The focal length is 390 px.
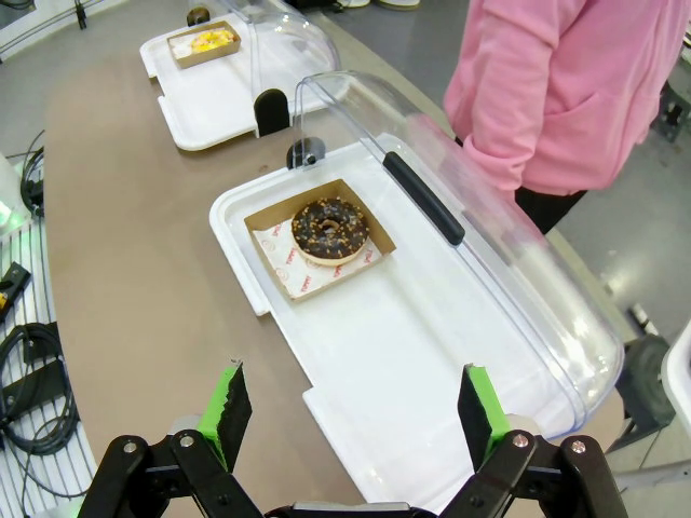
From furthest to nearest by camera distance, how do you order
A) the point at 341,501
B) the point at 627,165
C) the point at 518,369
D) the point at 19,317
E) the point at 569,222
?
the point at 627,165 > the point at 569,222 > the point at 19,317 > the point at 518,369 > the point at 341,501

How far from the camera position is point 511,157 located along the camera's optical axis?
0.445 metres

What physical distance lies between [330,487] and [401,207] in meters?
0.363

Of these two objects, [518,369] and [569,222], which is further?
[569,222]

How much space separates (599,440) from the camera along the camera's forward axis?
388 millimetres

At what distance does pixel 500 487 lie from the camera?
71mm

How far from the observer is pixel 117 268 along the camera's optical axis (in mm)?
462

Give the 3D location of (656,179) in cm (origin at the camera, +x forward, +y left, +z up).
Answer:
(201.1, -210.9, 59.8)

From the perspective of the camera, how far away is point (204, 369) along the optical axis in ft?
1.341

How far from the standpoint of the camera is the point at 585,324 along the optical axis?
0.266m

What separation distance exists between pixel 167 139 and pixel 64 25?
3853mm

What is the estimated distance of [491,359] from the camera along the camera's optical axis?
1.409 feet

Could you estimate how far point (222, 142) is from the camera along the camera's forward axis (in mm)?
583

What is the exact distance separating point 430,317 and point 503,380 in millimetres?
116

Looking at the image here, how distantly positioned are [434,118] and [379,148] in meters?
1.863

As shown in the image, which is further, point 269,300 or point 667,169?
point 667,169

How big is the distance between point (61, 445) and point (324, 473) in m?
0.442

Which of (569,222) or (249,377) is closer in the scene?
(249,377)

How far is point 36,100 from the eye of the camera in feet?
6.405

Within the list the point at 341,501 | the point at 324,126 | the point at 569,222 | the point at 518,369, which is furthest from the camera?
the point at 569,222

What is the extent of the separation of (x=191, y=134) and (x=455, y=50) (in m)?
2.525

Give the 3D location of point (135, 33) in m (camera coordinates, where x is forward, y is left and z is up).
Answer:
(2.375, 1.653, 1.839)

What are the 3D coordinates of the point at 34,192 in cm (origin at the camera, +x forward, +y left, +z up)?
(65.9, 68.9, 16.6)
